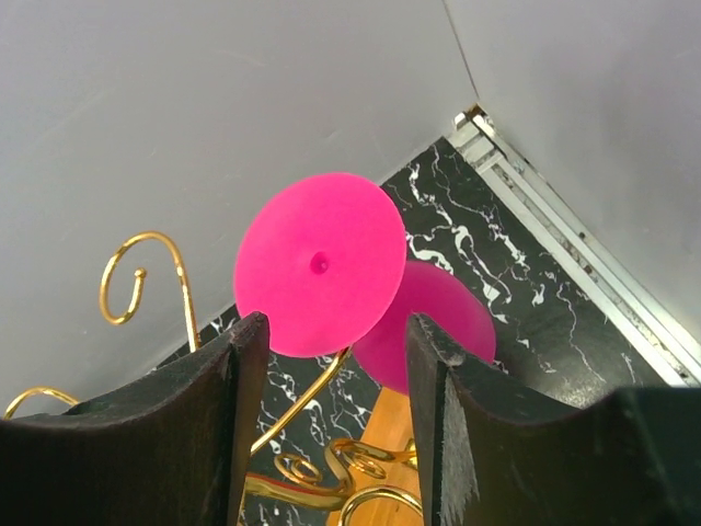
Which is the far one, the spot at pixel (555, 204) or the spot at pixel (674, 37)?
Probably the spot at pixel (555, 204).

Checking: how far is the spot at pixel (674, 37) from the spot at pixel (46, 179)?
I get 451 mm.

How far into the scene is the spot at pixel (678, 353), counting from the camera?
411 mm.

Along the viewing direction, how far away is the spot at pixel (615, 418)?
Its depth is about 36 mm.

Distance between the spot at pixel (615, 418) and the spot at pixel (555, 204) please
They're about 525 mm apart.

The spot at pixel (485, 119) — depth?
Around 586 mm.

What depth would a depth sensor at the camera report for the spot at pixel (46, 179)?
Close to 406 mm.

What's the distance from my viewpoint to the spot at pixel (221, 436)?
Approximately 94 mm.

